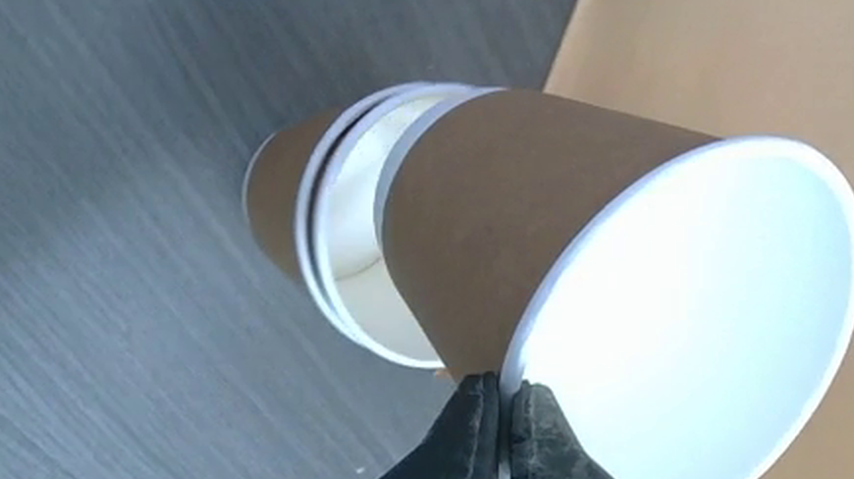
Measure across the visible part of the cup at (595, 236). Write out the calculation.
Real span ≈ 11.0 cm
Opposite edges: (424, 118), (823, 393)
Apparent span = √((823 − 424)² + (393 − 118)²) = 485 px
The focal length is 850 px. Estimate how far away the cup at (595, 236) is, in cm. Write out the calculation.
Depth = focal length × real span ÷ apparent span = 850 × 11.0 ÷ 485 = 19.3 cm
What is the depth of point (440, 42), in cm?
36.8
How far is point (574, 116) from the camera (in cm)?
17.2
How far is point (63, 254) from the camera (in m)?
0.297
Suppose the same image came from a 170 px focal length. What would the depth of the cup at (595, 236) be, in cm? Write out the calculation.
Depth = focal length × real span ÷ apparent span = 170 × 11.0 ÷ 485 = 3.9 cm
